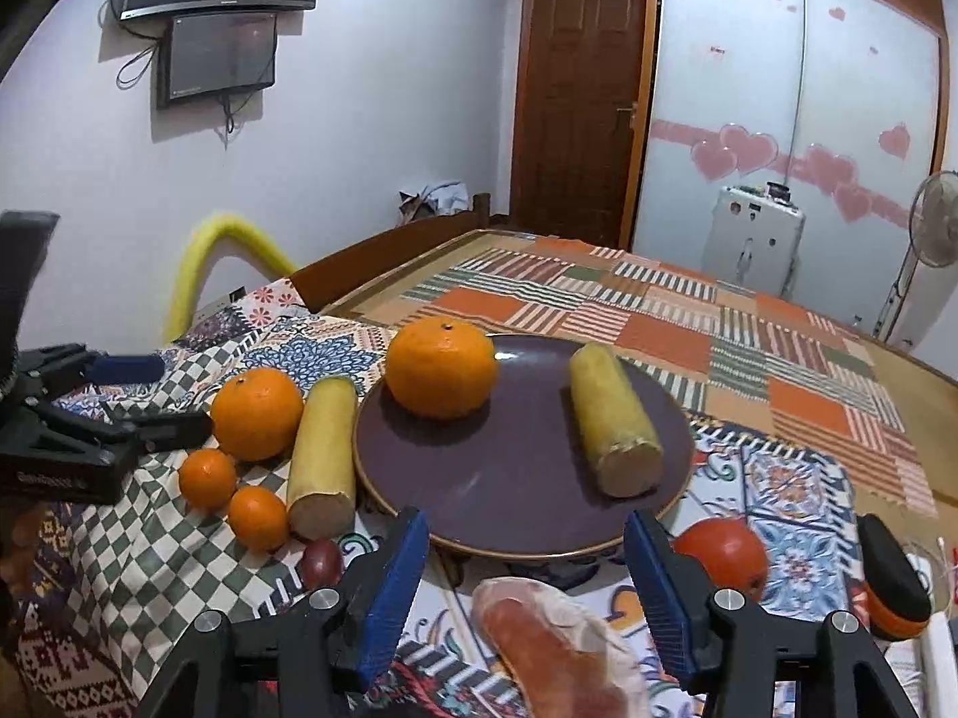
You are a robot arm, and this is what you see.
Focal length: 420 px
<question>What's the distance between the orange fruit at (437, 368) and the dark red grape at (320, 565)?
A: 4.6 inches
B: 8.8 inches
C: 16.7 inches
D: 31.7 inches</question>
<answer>A</answer>
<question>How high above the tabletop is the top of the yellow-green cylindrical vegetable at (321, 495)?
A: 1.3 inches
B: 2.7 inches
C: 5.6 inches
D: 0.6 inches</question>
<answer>A</answer>
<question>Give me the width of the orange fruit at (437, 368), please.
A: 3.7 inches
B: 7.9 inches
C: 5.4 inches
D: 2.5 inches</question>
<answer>D</answer>
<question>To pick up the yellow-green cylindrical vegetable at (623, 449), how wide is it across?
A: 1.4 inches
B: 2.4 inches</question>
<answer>A</answer>
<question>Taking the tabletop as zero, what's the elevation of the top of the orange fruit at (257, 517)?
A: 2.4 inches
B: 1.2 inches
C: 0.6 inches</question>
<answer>B</answer>
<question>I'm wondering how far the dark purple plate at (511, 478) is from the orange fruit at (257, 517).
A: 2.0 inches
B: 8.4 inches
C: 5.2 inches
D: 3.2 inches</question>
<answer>C</answer>
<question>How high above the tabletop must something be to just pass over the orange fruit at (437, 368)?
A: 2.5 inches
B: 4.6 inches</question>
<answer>A</answer>
